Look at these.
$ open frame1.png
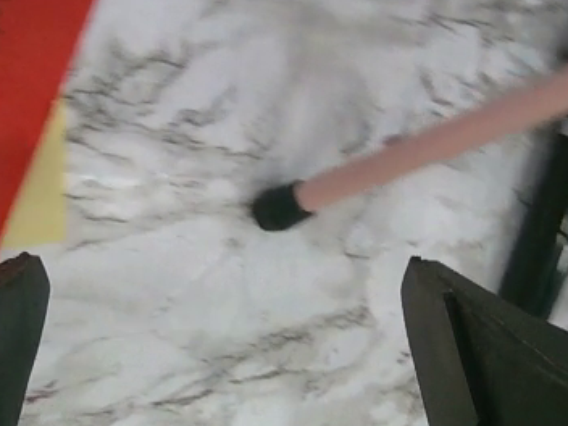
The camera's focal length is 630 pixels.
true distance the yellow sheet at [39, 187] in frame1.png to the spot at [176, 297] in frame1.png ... 0.081 m
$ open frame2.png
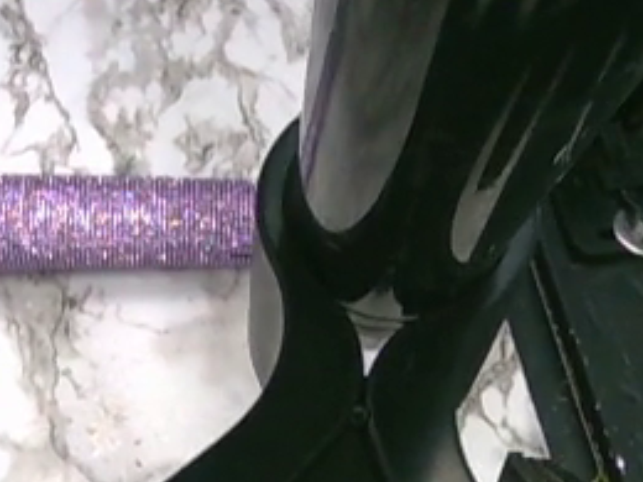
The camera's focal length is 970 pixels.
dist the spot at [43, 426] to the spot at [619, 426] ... 0.238 m
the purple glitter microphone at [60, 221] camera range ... 0.398 m
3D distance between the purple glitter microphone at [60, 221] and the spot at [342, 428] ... 0.298 m
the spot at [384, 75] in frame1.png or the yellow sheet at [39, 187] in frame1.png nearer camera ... The yellow sheet at [39, 187] in frame1.png
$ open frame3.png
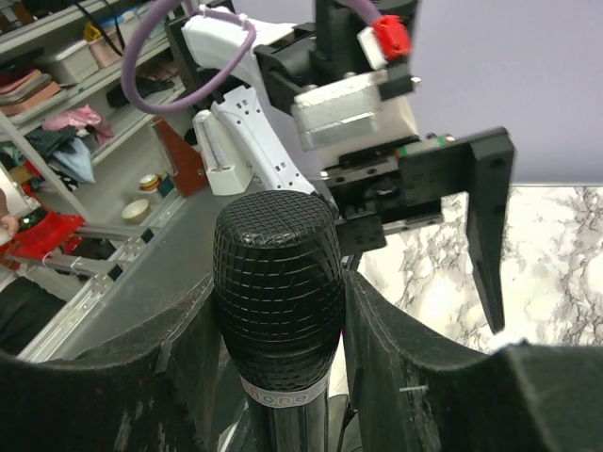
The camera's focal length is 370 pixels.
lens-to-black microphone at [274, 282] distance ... 0.103 m
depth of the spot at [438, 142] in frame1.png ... 0.228 m
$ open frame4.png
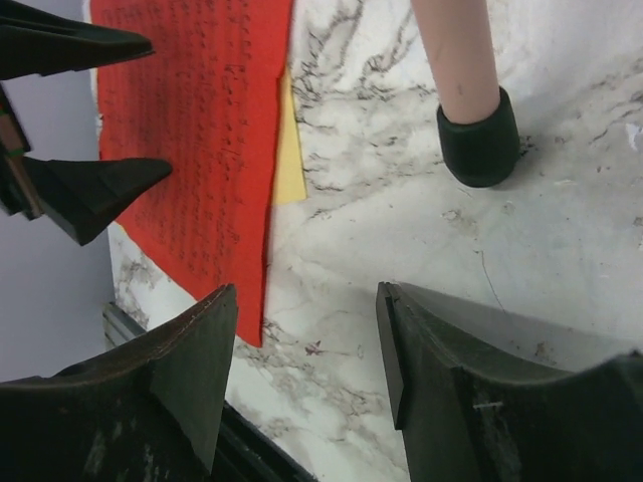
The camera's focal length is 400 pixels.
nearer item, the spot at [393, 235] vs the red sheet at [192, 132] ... The spot at [393, 235]
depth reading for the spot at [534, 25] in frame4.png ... 0.104 m
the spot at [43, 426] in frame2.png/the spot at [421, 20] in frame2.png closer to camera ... The spot at [421, 20] in frame2.png
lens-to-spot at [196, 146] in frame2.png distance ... 0.472 m
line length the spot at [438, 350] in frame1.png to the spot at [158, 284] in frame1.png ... 0.168 m
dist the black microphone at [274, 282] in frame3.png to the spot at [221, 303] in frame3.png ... 0.020 m
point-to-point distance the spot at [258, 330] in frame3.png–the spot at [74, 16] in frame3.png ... 2.143 m
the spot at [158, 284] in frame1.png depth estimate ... 0.274 m
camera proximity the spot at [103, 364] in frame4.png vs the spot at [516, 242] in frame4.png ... The spot at [103, 364] in frame4.png
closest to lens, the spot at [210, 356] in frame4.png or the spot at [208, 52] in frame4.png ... The spot at [210, 356] in frame4.png
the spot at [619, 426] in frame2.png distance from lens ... 0.406 m
